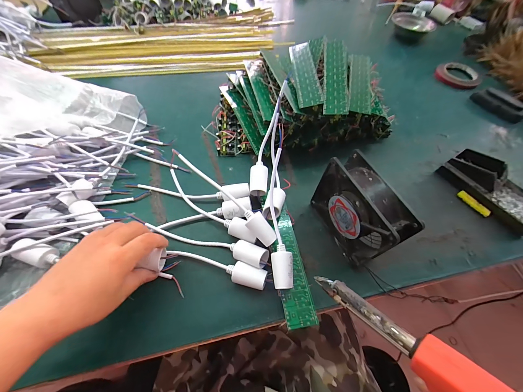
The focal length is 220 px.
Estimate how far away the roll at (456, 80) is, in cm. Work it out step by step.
Edges: (435, 69), (480, 82)
Actual span ~ 12.6 cm
Span in the image = sqrt((480 - 435)**2 + (82 - 69)**2) = 47 px
Depth = focal length * actual span / span in the image = 220 * 12.6 / 47 = 59.0 cm
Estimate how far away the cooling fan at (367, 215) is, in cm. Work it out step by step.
Edges: (331, 158), (391, 249)
Actual span ~ 14.8 cm
Span in the image = sqrt((391 - 331)**2 + (249 - 158)**2) = 109 px
Depth = focal length * actual span / span in the image = 220 * 14.8 / 109 = 29.9 cm
